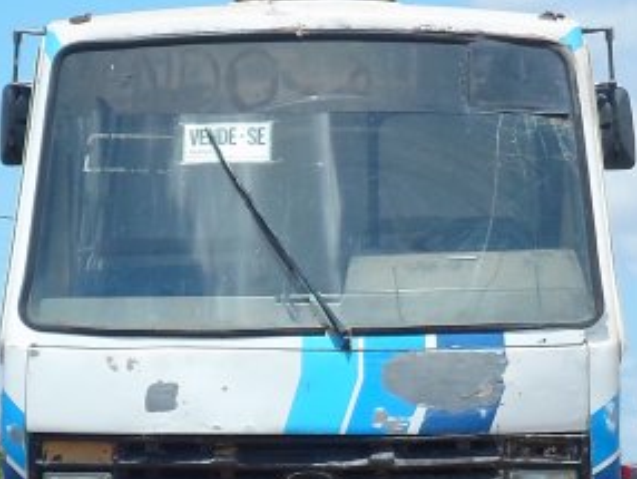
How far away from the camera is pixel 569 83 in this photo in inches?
433

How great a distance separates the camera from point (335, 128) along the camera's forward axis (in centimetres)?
1080

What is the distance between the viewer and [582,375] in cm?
1020

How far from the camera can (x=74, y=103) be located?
10881 mm

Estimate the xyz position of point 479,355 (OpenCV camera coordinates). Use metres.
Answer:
(0.65, 0.46, 10.17)

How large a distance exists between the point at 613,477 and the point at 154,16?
2.85 meters

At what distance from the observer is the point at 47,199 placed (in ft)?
35.1

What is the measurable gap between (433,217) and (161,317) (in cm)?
124

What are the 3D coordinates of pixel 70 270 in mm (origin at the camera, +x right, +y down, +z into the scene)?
(-1032, 129, 10537)

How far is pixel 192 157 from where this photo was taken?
1072cm

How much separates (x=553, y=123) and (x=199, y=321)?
181 centimetres

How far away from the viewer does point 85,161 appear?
35.3 ft

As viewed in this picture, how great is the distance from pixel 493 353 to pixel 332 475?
0.81 meters

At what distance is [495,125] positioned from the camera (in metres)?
10.9

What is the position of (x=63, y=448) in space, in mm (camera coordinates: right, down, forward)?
(-1021, 838, 10147)

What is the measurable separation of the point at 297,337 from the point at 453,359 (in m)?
0.63

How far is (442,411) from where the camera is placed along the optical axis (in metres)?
10.1

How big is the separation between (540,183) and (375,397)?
1347 mm
